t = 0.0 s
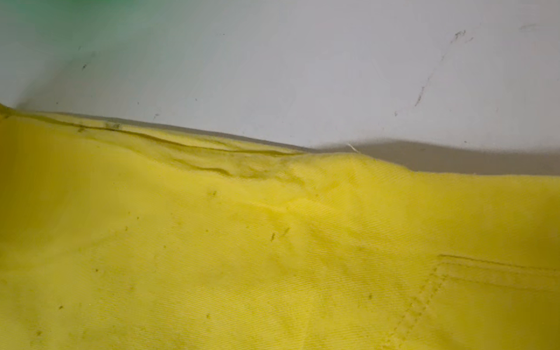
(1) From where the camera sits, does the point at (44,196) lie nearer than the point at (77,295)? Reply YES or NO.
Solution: NO.
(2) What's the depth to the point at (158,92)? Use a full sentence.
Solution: Judging by eye, the point at (158,92) is 15.1 inches from the camera.
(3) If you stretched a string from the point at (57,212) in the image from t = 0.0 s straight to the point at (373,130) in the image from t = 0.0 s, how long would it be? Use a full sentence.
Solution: The estimated distance from the point at (373,130) in the image from t = 0.0 s to the point at (57,212) in the image from t = 0.0 s is 10.5 inches.
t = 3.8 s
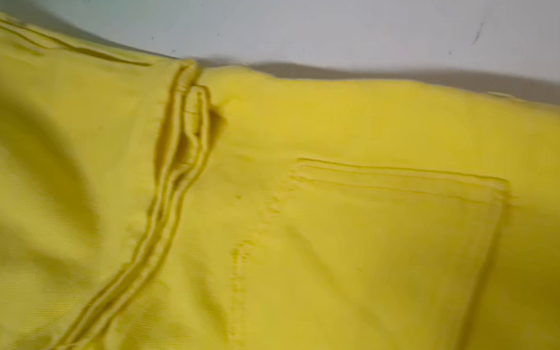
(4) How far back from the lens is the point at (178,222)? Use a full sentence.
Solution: The point at (178,222) has a depth from the camera of 10.0 inches.
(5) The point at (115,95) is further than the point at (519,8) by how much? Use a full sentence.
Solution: Relative to the point at (519,8), the point at (115,95) is further back by 4.4 inches.
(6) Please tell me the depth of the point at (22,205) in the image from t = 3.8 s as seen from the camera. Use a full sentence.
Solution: The camera is separated from the point at (22,205) in the image from t = 3.8 s by 12.3 inches.
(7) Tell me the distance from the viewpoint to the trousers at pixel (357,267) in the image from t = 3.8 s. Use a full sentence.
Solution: The range from the camera to the trousers at pixel (357,267) in the image from t = 3.8 s is 6.9 inches.
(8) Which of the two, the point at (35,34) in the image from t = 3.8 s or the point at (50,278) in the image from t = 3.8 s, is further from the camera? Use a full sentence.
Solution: Looking at the point at (35,34) in the image from t = 3.8 s and the point at (50,278) in the image from t = 3.8 s, the one further back is the point at (35,34) in the image from t = 3.8 s.
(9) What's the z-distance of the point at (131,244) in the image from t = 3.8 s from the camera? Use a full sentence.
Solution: In camera coordinates, the point at (131,244) in the image from t = 3.8 s has a depth of 10.1 inches.
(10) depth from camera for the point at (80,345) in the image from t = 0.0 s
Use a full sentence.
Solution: The z-distance from the camera to the point at (80,345) in the image from t = 0.0 s is 12.1 inches.
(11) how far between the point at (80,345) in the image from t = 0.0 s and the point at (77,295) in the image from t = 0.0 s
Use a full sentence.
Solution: Measured point to point, the point at (80,345) in the image from t = 0.0 s and the point at (77,295) in the image from t = 0.0 s are 1.5 inches apart.
